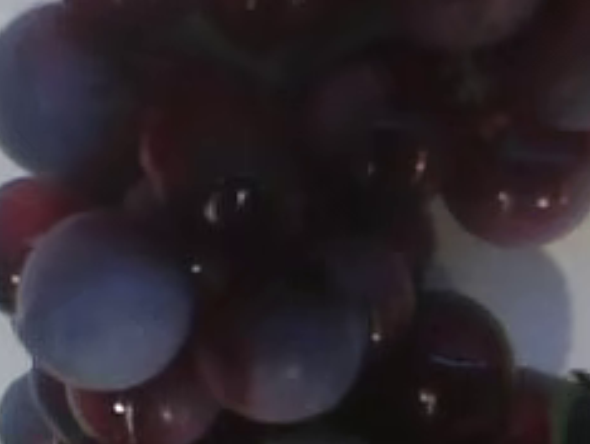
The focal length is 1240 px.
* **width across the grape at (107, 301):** 1.8 centimetres
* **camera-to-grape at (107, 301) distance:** 11.9 centimetres
